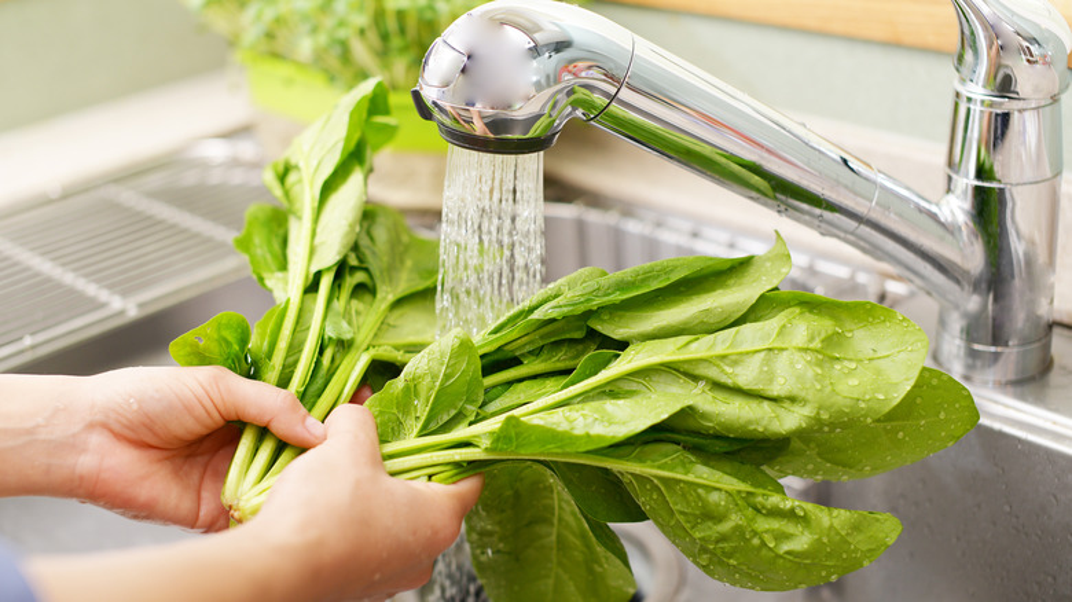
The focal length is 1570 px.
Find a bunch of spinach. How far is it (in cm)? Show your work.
Pixel: (583, 389)
Opposite edges: (176, 340), (957, 439)
Size in the image = √((957 - 176)² + (439 - 340)²) = 787 px
Physical size ≈ 29.3 cm
Distance = focal length × physical size / size in the image = 1570 × 29.3 / 787 = 58.5 cm
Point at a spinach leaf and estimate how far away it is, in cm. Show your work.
Pixel: (748, 521)
Opposite edges: (608, 455), (869, 562)
Size in the image = √((869 - 608)² + (562 - 455)²) = 282 px
Physical size ≈ 10.0 cm
Distance = focal length × physical size / size in the image = 1570 × 10.0 / 282 = 55.7 cm
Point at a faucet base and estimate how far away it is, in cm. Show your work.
Pixel: (992, 359)
Opposite edges: (933, 356), (1052, 362)
Size in the image = √((1052 - 933)² + (362 - 356)²) = 119 px
Physical size ≈ 5.1 cm
Distance = focal length × physical size / size in the image = 1570 × 5.1 / 119 = 67.3 cm
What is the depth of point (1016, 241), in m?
0.640
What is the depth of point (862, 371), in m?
0.559
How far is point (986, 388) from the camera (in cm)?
67.3
